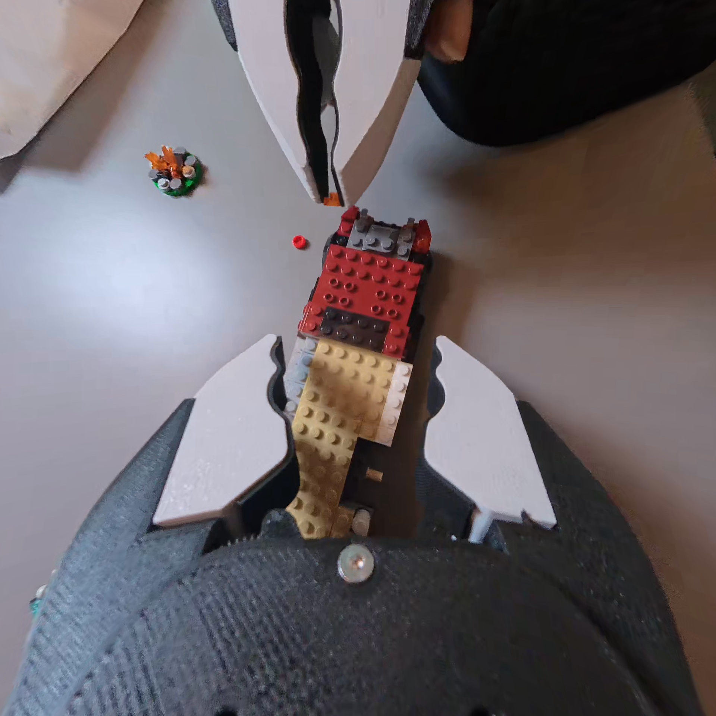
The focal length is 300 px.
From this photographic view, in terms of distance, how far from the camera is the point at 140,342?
183 millimetres

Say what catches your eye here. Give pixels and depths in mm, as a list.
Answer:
- pale grey tabletop (116, 294): 190 mm

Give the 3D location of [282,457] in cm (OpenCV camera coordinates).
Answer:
(-1.8, 2.4, 7.2)

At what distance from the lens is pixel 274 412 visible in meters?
0.085

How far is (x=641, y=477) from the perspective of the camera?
0.143 meters

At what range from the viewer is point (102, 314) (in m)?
0.188

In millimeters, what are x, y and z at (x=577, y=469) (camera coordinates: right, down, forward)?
(51, 26, 70)

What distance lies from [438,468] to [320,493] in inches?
3.37

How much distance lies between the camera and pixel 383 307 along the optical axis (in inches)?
5.75

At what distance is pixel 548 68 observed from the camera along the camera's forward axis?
6.63 inches

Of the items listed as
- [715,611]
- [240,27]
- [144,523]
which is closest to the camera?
[144,523]

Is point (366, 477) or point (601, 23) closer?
point (366, 477)

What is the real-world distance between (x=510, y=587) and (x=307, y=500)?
0.107 meters

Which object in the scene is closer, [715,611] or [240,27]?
[240,27]

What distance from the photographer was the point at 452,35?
3.85 inches

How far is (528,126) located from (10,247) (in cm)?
34.3

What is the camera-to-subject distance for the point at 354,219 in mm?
156
